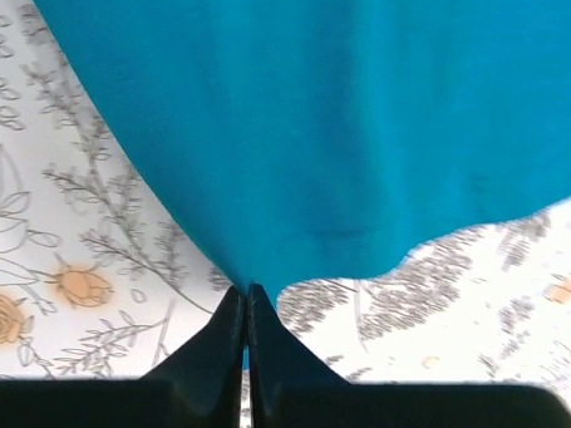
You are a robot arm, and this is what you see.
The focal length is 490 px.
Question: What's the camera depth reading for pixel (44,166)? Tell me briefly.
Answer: 15.1 centimeters.

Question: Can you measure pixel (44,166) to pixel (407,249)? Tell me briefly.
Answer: I'd say 13.2 centimeters.

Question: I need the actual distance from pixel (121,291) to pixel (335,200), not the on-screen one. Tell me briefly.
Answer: Just about 8.7 centimeters.

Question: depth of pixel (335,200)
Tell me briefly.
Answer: 17.2 centimeters from the camera.

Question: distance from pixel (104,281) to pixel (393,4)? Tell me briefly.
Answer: It's about 13.4 centimeters.

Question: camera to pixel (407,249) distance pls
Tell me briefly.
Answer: Somewhere near 19.1 centimeters.

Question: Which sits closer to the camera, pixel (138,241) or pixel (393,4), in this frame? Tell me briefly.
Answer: It looks like pixel (393,4) is nearer.

